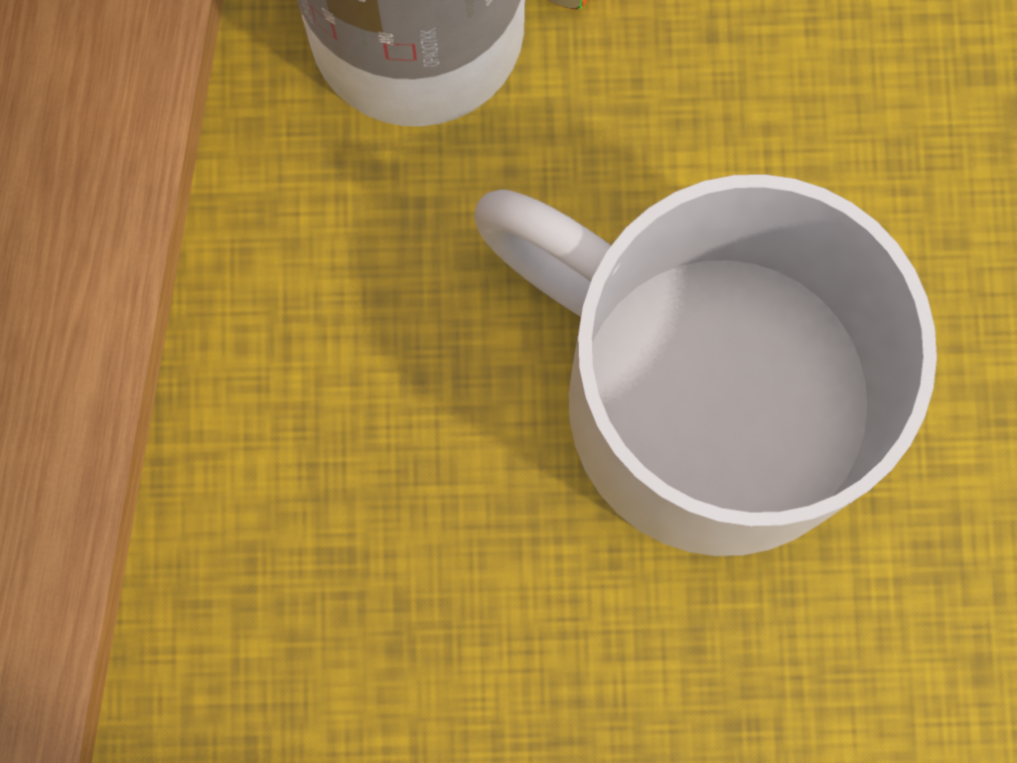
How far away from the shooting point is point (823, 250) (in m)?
0.497

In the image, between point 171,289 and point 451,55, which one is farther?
point 171,289

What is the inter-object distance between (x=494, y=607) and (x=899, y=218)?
153 mm

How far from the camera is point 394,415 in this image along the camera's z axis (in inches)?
20.96

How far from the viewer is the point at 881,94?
548 millimetres

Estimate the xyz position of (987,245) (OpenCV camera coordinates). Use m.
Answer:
(0.130, -0.037, 0.541)

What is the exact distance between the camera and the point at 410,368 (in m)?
0.535

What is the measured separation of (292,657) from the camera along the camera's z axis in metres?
0.521

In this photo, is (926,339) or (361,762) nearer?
(926,339)

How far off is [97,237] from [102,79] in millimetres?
43

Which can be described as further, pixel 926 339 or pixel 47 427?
pixel 47 427

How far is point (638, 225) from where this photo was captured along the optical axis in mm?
463

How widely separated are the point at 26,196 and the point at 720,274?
18.6 cm

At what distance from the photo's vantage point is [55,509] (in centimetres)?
51.2

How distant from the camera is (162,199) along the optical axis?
52.6 cm

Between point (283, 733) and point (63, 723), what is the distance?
0.056 metres

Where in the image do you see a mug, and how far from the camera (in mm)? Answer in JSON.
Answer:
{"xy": [732, 355], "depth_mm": 531}

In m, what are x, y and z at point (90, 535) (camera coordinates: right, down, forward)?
(-0.107, 0.040, 0.511)
